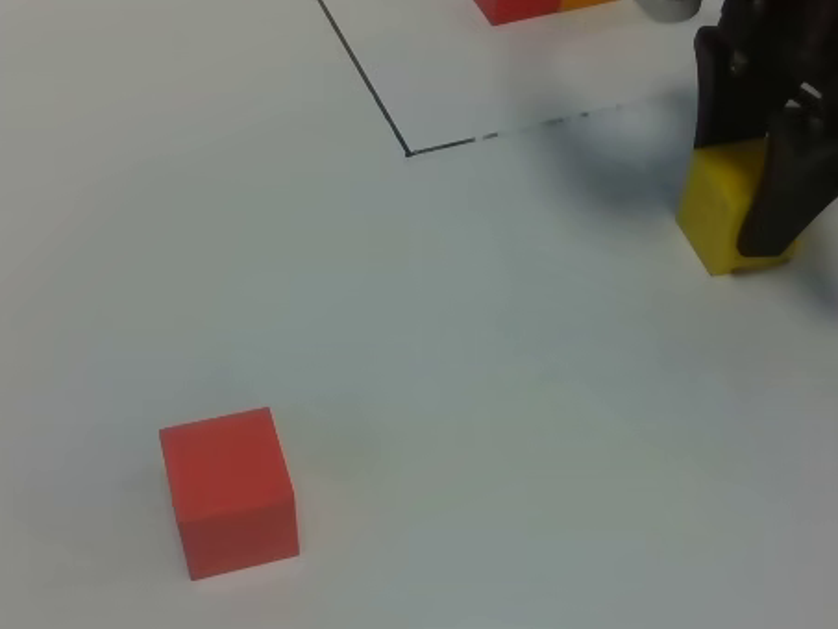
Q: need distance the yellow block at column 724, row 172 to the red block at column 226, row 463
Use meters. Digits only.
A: 0.247
